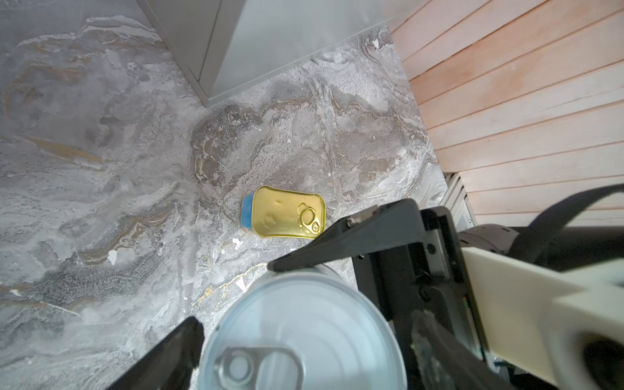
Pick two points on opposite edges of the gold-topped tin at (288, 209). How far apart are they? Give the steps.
Actual span ≈ 5.1 cm
Endpoints: (286, 236), (290, 191)
Apparent span = √((290 - 286)² + (236 - 191)²) = 45 px
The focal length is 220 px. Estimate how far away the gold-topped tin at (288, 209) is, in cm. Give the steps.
Distance = focal length × actual span / apparent span = 220 × 5.1 / 45 = 24.9 cm
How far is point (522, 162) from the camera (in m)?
0.53
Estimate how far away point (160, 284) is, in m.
0.23
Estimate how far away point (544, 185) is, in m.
0.53
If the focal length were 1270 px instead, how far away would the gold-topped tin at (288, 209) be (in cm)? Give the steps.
Distance = focal length × actual span / apparent span = 1270 × 5.1 / 45 = 143.9 cm
